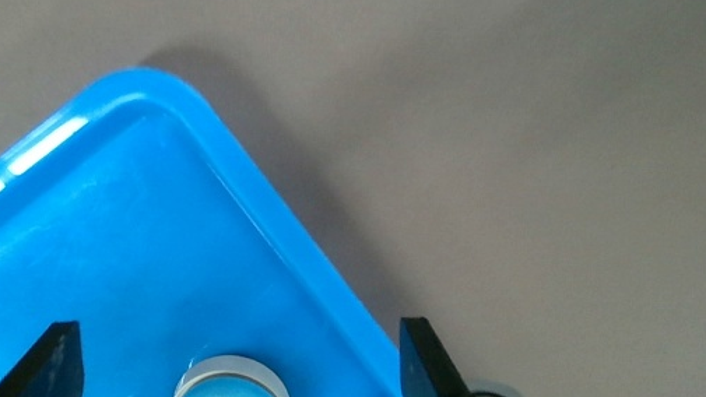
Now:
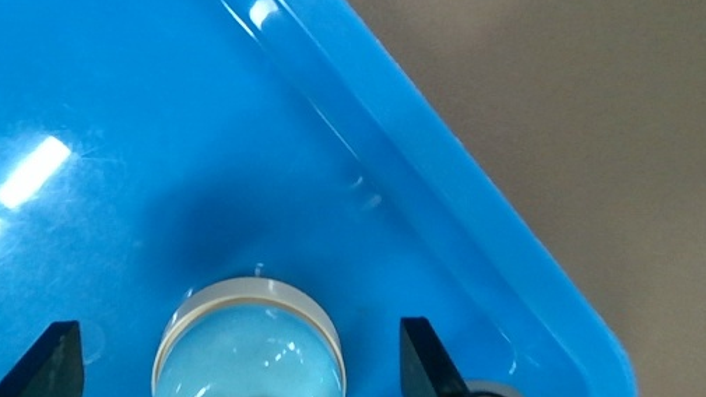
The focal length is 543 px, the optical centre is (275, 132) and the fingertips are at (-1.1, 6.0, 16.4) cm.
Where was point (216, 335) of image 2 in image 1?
[209, 395]
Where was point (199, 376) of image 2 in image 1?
out of view
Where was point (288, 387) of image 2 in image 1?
out of view
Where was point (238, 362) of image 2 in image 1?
out of view
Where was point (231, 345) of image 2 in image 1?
out of view
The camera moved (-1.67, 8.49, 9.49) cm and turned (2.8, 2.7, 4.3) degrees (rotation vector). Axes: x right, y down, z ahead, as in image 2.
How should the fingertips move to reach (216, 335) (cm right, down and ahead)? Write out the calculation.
In image 1: (209, 395)
Lens distortion: small
With the camera's turn undone = (209, 395) rotated by (-2.8, -2.7, -4.3) degrees = (202, 436)
Parallax in y = 436 - 335 = 101 px
Pixels from centre = 436 - 132 = 304 px
Depth = (focal length · move down - pixels from centre · move ahead) / parallax = (543 · 8.49 - 304 · 9.49) / 101 = (4610.07 - 2884.96) / 101 = 1725.11 / 101 = 17.1 cm
Right of the camera = (x - centre x) · depth / focal length = (216 - 275) · 17.1 / 543 = -1.9 cm
Down from the camera = (y - centre y) · depth / focal length = (335 - 132) · 17.1 / 543 = 6.4 cm
From the fingertips = (right, down, depth) - fingertips = (-1.9, 6.4, 17.1) - (-1.1, 6.0, 16.4) = (-0.8, 0.4, 0.7) cm
Between the fingers? maybe
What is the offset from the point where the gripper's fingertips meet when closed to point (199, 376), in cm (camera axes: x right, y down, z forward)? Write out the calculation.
In image 1: out of view, so can't triangulate
Depth ≈ 15.9 cm
Right of the camera = (x - centre x) · depth / focal length = (199 - 275) · 15.9 / 543 = -2.2 cm
Down from the camera = (y - centre y) · depth / focal length = (376 - 132) · 15.9 / 543 = 7.1 cm
From the fingertips = (right, down, depth) - fingertips = (-2.2, 7.1, 15.9) - (-1.1, 6.0, 16.4) = (-1.1, 1.1, -0.5) cm
Between the fingers? maybe
